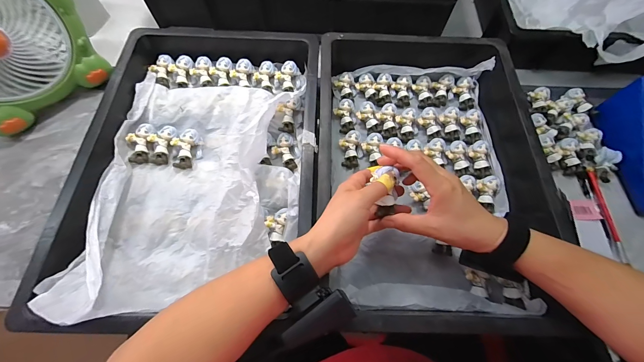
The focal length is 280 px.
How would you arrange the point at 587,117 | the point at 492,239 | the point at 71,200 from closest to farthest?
the point at 492,239
the point at 71,200
the point at 587,117

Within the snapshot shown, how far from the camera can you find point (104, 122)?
38.4 centimetres

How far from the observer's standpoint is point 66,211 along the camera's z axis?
33.1 cm

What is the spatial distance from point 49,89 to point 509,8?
0.793 meters

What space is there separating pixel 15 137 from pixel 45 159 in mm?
68

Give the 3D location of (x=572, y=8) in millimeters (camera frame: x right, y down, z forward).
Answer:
(441, -304, 489)

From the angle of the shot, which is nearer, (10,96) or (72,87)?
(10,96)

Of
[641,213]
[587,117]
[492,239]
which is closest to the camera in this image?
[492,239]

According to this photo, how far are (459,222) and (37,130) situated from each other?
67.2 cm

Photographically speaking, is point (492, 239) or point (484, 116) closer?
point (492, 239)

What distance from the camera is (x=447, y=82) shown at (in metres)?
0.500

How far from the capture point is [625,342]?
247 mm

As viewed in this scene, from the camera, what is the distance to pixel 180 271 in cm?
35.4

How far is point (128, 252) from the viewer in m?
0.359

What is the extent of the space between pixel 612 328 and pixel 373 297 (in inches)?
8.68

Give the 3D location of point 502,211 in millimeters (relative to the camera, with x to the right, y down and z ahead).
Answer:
(270, 45, 415)

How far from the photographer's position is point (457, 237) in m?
0.284

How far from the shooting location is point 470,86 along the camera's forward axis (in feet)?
1.626

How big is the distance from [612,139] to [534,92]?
5.27 inches

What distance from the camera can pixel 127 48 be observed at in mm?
434

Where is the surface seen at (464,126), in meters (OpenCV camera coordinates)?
(0.245, -0.093, 0.476)

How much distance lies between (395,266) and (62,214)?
1.393 feet
